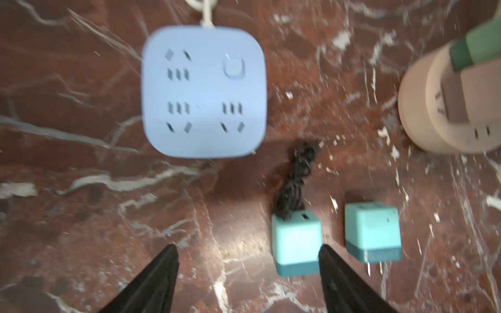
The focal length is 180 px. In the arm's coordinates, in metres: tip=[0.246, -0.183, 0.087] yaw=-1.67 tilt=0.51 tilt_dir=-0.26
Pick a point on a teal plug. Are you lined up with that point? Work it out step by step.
Teal plug: pixel (296, 235)
Going straight down, the gripper lands at: (240, 213)
Error right in the image ≈ 0.046 m
Error up in the image ≈ -0.009 m
Image right, in the arm's axes = (cos(yaw), sin(yaw)) = (cos(-1.67), sin(-1.67)) = (-0.099, -0.995)
Image up, in the arm's axes = (-sin(yaw), cos(yaw)) = (0.995, -0.099)
Move = error right × image right + error up × image up = 0.046 × (-0.099, -0.995) + (-0.009) × (0.995, -0.099) = (-0.014, -0.045) m
Goal = tip + move = (0.246, -0.183) + (-0.014, -0.045) = (0.232, -0.228) m
Length of the move = √((-0.014)² + (-0.045)²) = 0.047 m
Lined up (within 0.02 m)? 0.047 ≥ 0.02, so no
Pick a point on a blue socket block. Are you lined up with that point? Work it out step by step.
Blue socket block: pixel (371, 218)
Going straight down, the gripper lands at: (240, 213)
Error right in the image ≈ 0.116 m
Error up in the image ≈ 0.000 m
Image right, in the arm's axes = (cos(yaw), sin(yaw)) = (cos(-1.67), sin(-1.67)) = (-0.099, -0.995)
Image up, in the arm's axes = (-sin(yaw), cos(yaw)) = (0.995, -0.099)
Move = error right × image right + error up × image up = 0.116 × (-0.099, -0.995) + 0.000 × (0.995, -0.099) = (-0.011, -0.115) m
Goal = tip + move = (0.246, -0.183) + (-0.011, -0.115) = (0.235, -0.298) m
Length of the move = √((-0.011)² + (-0.115)²) = 0.116 m
Lined up (within 0.02 m)? 0.116 ≥ 0.02, so no
